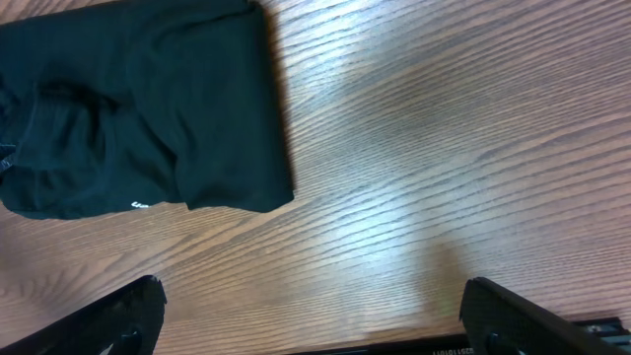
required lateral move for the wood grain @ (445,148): right
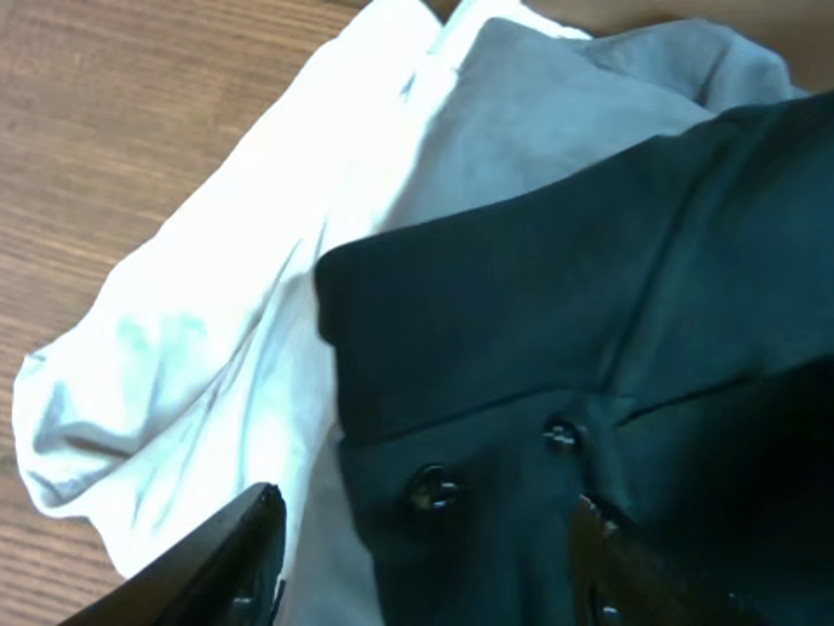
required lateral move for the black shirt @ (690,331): right
